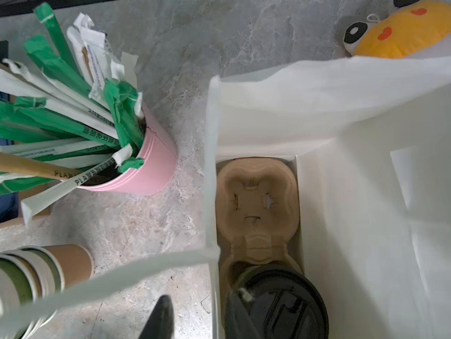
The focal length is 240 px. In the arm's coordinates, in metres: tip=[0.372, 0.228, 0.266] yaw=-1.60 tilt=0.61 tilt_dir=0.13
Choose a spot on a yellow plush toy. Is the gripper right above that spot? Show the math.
Yellow plush toy: pixel (409, 30)
Where the gripper would land: (214, 234)
Gap right in the image ≈ 0.236 m
Gap up in the image ≈ 0.232 m
Image right, in the arm's axes = (cos(yaw), sin(yaw)) = (cos(-1.60), sin(-1.60)) = (-0.029, -1.000)
Image up, in the arm's axes = (-sin(yaw), cos(yaw)) = (1.000, -0.029)
Move = gap right × image right + gap up × image up = 0.236 × (-0.029, -1.000) + 0.232 × (1.000, -0.029) = (0.225, -0.243) m
New position = tip + move = (0.372, 0.228) + (0.225, -0.243) = (0.597, -0.015) m
Distance to move = √(0.225² + (-0.243)²) = 0.331 m
Lined up (within 0.02 m)? 0.331 ≥ 0.02, so no
